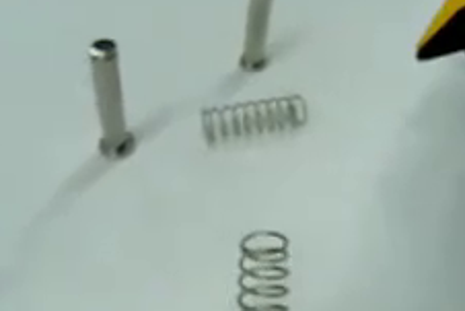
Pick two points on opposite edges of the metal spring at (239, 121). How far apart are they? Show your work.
True size ≈ 5.7 cm
Opposite edges: (202, 127), (306, 111)
Size in the image = √((306 - 202)² + (127 - 111)²) = 105 px
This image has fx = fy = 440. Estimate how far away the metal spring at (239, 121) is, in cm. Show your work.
Distance = focal length × true size / size in the image = 440 × 5.7 / 105 = 23.9 cm
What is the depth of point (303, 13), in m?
0.318
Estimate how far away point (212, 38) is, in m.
0.280
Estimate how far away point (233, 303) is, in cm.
15.9
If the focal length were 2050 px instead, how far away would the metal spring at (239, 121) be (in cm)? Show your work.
Distance = focal length × true size / size in the image = 2050 × 5.7 / 105 = 111.3 cm
